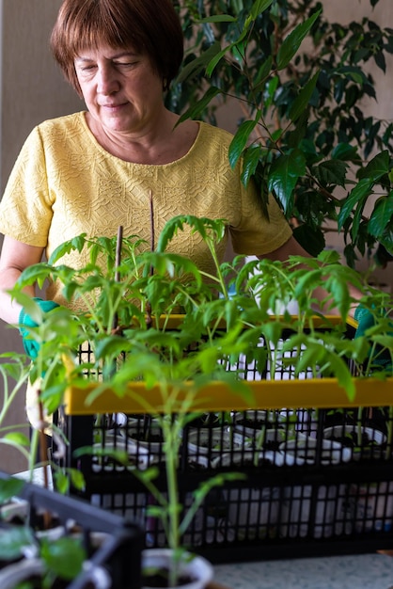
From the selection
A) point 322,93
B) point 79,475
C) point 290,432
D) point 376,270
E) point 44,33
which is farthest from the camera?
point 376,270

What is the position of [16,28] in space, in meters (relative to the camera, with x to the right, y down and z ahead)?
(-0.44, -0.64, 1.98)

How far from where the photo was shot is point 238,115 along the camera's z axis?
10.0 ft

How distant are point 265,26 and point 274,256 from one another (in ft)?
2.74

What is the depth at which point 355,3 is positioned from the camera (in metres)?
3.21

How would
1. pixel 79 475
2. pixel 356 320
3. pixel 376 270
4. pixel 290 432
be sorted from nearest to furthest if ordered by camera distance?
1. pixel 79 475
2. pixel 290 432
3. pixel 356 320
4. pixel 376 270

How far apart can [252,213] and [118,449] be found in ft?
2.78

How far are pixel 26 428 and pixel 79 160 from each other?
867mm

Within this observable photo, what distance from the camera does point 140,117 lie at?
1531 mm

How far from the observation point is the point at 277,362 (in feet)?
3.99

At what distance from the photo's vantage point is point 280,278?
105cm

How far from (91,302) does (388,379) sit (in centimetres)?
76

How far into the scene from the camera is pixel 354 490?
0.94 meters

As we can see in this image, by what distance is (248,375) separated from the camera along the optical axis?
1.54 metres

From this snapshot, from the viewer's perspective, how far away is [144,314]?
3.51 feet

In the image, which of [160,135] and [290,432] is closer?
[290,432]

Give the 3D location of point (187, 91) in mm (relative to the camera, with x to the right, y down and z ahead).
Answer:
(-27, -611, 2463)

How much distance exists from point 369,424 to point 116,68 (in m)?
0.79

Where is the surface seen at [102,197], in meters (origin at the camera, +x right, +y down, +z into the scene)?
(-0.18, -0.19, 1.56)

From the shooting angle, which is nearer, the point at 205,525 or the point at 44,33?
the point at 205,525

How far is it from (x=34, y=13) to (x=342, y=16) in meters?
1.64

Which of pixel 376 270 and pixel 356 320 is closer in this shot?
pixel 356 320

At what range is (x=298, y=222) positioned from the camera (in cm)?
252
